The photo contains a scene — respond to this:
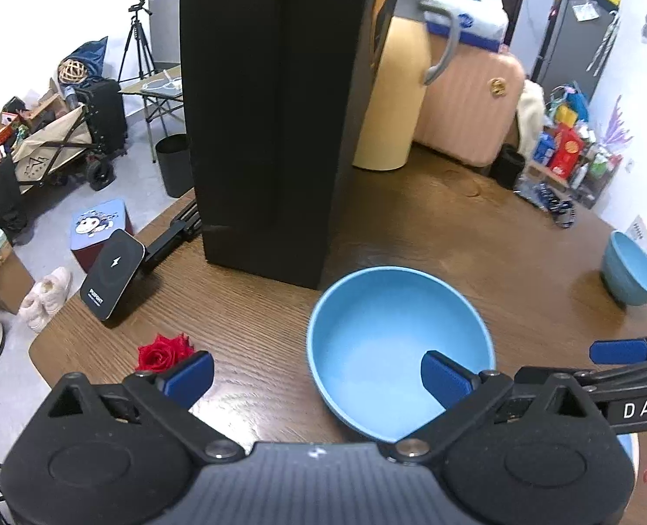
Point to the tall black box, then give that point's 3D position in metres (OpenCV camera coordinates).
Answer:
(272, 127), at (-0.036, -0.096, 0.216)

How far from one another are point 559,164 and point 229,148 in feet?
6.853

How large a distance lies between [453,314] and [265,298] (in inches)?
7.34

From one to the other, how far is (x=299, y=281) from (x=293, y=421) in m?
0.147

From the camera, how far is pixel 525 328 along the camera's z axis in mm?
348

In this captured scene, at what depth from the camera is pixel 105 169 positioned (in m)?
1.542

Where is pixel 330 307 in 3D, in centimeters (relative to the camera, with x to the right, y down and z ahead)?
(0.6, 3.7, 26.3)

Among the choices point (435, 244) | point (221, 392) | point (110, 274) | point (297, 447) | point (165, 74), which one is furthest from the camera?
point (165, 74)

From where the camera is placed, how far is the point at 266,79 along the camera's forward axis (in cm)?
18.9

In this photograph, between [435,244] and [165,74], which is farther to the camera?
[165,74]

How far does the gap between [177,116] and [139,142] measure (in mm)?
333

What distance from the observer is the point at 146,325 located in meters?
0.294

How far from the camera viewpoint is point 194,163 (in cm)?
25.0

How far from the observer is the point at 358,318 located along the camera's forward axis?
0.291 meters

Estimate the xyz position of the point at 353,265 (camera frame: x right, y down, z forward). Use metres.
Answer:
(0.034, 0.003, 0.380)

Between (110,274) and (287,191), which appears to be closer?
(287,191)

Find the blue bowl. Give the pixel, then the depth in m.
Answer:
[396,341], 0.295 m

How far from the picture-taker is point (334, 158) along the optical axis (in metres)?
0.229

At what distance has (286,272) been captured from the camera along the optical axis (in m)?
0.339
